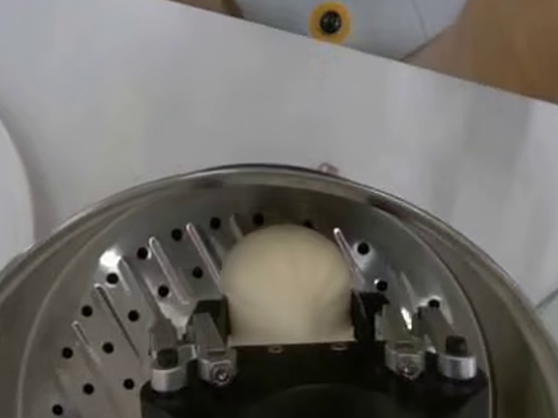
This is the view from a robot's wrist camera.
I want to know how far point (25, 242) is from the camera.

roughly 37.1 centimetres

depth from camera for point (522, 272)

roughly 41.3 centimetres

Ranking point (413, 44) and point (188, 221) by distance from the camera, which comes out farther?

point (413, 44)

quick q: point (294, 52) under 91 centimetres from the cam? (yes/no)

yes

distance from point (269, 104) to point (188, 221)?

roughly 18.1 centimetres

